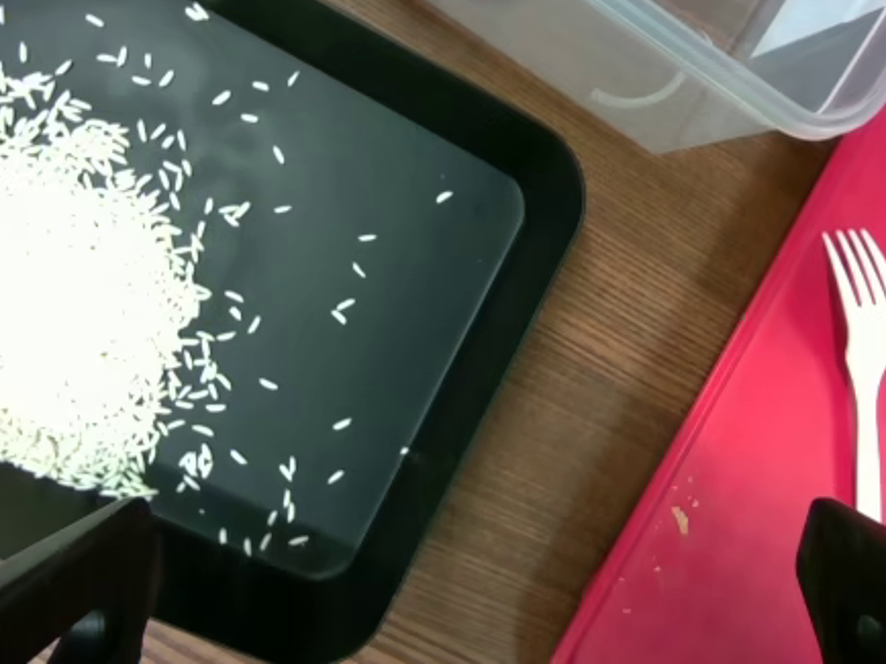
Q: Still short of the black tray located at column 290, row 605 after the jaws advance 20 cm straight ahead?
Options: No | Yes
A: No
Q: What's the planar correction from the current tool axis to the black tray?
Options: left by 7 cm and up by 12 cm | right by 7 cm and down by 12 cm | right by 7 cm and up by 12 cm | left by 7 cm and down by 12 cm
A: left by 7 cm and down by 12 cm
